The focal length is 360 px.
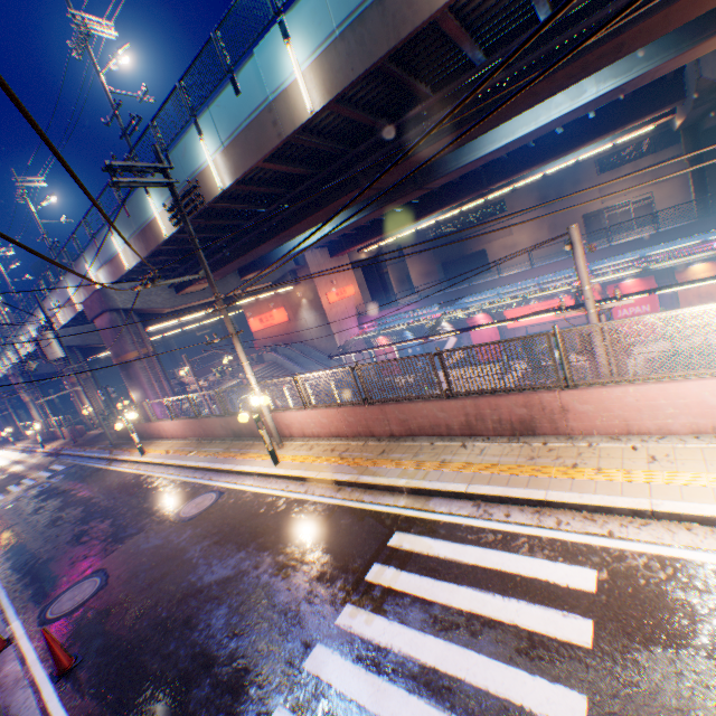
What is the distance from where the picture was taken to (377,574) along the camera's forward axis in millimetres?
5852

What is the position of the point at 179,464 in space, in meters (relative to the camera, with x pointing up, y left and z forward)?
(-4.33, 7.23, 14.51)

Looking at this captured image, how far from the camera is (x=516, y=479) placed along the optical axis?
659cm

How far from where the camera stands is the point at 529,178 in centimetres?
2980

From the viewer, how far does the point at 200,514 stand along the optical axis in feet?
33.0

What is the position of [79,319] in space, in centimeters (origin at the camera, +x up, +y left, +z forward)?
(319, 2299, 2961)

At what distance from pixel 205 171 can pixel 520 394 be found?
13846 mm

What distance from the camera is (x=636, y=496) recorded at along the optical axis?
5.32 metres

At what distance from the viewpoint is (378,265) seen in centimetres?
4562

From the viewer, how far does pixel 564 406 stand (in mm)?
7105

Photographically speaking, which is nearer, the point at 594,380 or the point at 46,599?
the point at 594,380

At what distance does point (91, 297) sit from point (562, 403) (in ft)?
86.0

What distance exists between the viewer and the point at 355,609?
537 centimetres

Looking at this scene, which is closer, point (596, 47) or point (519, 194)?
point (596, 47)

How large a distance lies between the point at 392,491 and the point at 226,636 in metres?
3.89

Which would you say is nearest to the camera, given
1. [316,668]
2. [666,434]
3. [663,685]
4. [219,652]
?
[663,685]

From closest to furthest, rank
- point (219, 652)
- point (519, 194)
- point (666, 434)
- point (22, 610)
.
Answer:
1. point (219, 652)
2. point (666, 434)
3. point (22, 610)
4. point (519, 194)

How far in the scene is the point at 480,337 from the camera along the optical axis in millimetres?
31453

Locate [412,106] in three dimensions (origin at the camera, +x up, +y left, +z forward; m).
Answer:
(8.49, -1.83, 12.10)

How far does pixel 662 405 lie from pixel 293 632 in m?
7.08

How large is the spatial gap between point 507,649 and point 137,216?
21213mm

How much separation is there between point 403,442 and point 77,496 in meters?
15.4

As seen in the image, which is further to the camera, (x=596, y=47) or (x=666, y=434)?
(x=596, y=47)
